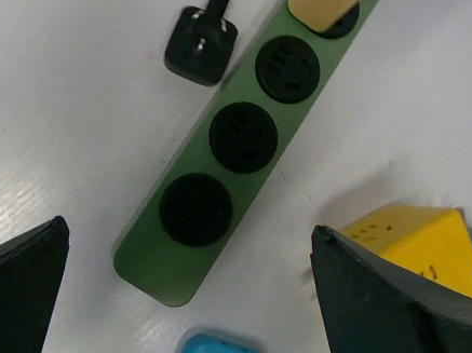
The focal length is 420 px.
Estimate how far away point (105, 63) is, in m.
0.233
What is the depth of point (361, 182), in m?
0.267
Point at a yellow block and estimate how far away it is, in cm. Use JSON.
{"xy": [427, 240], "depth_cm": 20.9}
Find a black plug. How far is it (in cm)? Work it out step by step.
Position in the image: (199, 51)
Edges: (187, 78), (215, 12)
Span in the image = sqrt((215 - 187)^2 + (78 - 12)^2) = 72 px
Actual span ≈ 3.8 cm
Distance = focal length * actual span / span in the image = 420 * 3.8 / 72 = 22.2 cm
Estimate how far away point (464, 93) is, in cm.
28.7
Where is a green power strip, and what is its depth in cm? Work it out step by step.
Position in the image: (203, 206)
Edges: (224, 86), (295, 131)
Span in the image = sqrt((295 - 224)^2 + (131 - 86)^2) = 84 px
Actual span ≈ 4.5 cm
Distance = focal length * actual span / span in the image = 420 * 4.5 / 84 = 22.5 cm
